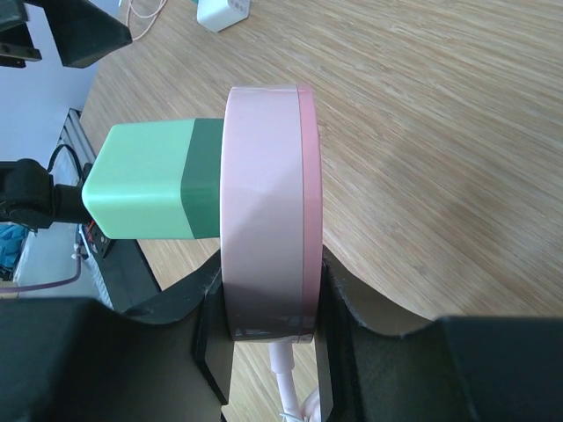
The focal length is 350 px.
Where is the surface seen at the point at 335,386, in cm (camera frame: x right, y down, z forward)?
(1.2, 4.2, 8.1)

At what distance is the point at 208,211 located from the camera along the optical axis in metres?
0.106

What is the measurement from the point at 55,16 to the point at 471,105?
343 mm

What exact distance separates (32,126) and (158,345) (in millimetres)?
887

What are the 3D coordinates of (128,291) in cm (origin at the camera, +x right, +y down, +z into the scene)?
(-21.7, 11.4, 48.4)

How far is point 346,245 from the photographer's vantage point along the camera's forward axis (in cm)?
27.0

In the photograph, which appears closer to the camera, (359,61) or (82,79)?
(359,61)

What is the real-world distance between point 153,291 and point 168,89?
0.911 ft

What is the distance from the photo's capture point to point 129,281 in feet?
1.592

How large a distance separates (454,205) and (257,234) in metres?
0.174

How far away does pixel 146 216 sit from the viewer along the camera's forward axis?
10.7cm

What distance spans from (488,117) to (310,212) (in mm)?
180

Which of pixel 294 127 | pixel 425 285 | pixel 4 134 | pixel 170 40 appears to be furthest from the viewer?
pixel 4 134

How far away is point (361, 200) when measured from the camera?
26.5 cm

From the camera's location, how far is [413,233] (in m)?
0.236

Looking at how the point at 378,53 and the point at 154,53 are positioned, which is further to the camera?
the point at 154,53

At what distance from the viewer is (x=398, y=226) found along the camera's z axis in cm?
24.3

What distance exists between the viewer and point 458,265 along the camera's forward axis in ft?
0.705

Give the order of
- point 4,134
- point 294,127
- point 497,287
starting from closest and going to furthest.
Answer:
point 294,127 < point 497,287 < point 4,134

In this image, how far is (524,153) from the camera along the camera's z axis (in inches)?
7.81

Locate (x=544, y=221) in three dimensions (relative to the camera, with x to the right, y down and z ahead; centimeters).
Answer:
(14.5, 0.6, 18.9)

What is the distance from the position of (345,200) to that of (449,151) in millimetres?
83

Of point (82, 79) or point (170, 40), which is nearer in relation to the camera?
point (170, 40)
